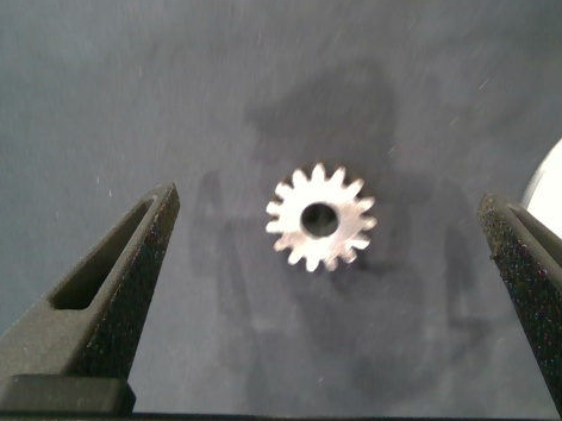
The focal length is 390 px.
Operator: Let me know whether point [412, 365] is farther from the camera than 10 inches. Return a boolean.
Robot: False
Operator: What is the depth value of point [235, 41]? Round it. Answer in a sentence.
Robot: In this image, the depth of point [235, 41] is roughly 6 inches.
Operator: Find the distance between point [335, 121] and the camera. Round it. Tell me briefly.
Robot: From the lens, point [335, 121] is about 6 inches away.
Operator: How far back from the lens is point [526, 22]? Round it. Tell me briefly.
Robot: Point [526, 22] sits 6 inches from the camera.
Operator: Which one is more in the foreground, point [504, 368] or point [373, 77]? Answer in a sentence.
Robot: In this photo, of point [504, 368] and point [373, 77], the one closer to the camera is point [373, 77].
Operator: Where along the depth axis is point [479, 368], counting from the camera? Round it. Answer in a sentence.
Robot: By my estimate, point [479, 368] is 7 inches from the camera.
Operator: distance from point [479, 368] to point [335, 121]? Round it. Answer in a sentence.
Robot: In the real scene, point [479, 368] and point [335, 121] are separated by 5 inches, point to point.
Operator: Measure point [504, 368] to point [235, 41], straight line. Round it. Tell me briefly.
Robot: The distance separating point [504, 368] and point [235, 41] is roughly 8 inches.
